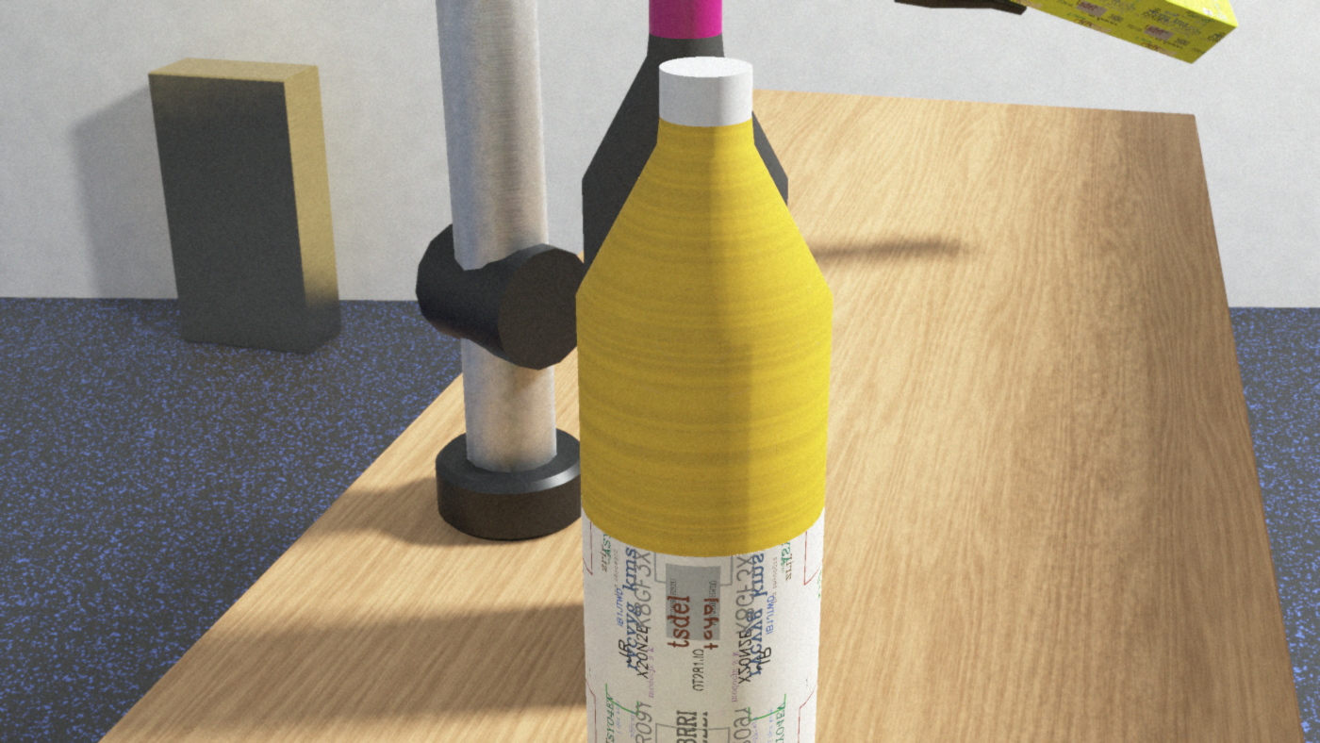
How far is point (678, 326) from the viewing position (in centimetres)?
49.5

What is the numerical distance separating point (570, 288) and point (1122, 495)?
341 millimetres

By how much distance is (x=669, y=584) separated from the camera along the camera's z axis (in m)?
0.530

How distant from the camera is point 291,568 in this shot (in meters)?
0.823

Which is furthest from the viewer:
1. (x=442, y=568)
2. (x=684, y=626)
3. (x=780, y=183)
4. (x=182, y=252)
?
(x=182, y=252)

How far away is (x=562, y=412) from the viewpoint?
39.46 inches

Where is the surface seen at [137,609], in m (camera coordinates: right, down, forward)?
(-0.848, 0.386, 2.529)

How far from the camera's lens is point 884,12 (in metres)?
3.525

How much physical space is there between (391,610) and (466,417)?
120 millimetres

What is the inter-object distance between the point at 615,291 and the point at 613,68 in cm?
316.2

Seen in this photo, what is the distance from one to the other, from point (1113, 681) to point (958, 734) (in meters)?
0.088

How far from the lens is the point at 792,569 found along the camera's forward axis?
0.539 metres

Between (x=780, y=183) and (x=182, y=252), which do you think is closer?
(x=780, y=183)

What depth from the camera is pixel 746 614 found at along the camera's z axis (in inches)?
21.06

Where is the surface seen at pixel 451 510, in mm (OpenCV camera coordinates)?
(-114, 76, 852)

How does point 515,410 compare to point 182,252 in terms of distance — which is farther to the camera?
point 182,252

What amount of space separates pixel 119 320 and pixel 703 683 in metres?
3.444

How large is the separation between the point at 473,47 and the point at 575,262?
0.125 m

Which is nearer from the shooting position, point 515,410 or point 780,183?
point 780,183

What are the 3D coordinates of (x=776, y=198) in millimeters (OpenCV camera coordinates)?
(38, -57, 512)

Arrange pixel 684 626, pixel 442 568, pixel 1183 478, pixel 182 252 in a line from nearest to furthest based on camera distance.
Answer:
pixel 684 626, pixel 442 568, pixel 1183 478, pixel 182 252

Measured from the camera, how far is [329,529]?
0.861 metres

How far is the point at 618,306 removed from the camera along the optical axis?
0.505 m
